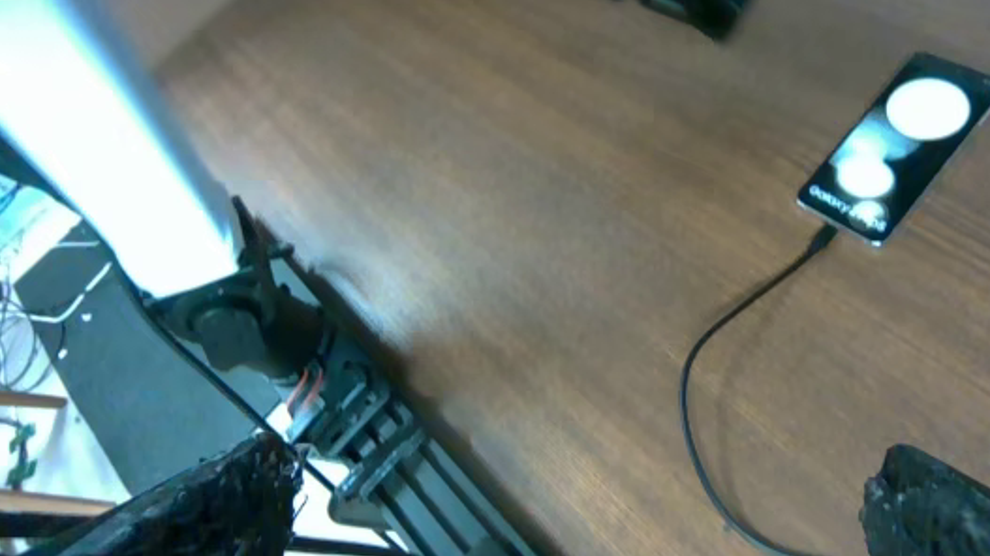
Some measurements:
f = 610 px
Measured across, the black glossy phone at (x=863, y=190) comes to 2.8 in.
The depth of the black glossy phone at (x=863, y=190) is 17.5 in.
